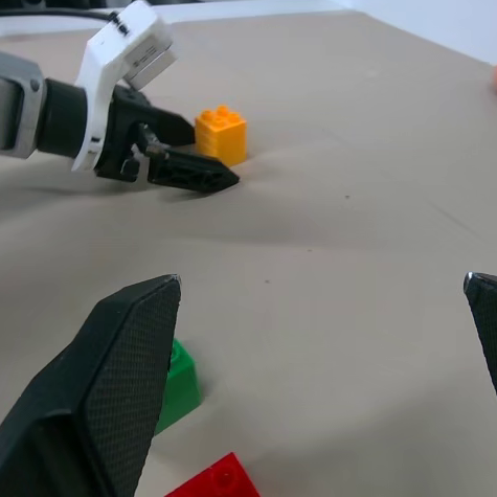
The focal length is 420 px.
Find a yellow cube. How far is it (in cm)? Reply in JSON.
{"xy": [220, 128], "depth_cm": 32.6}
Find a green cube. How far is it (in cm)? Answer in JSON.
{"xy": [180, 394], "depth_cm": 17.6}
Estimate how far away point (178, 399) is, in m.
0.176
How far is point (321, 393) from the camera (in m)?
0.198
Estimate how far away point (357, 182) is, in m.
0.345
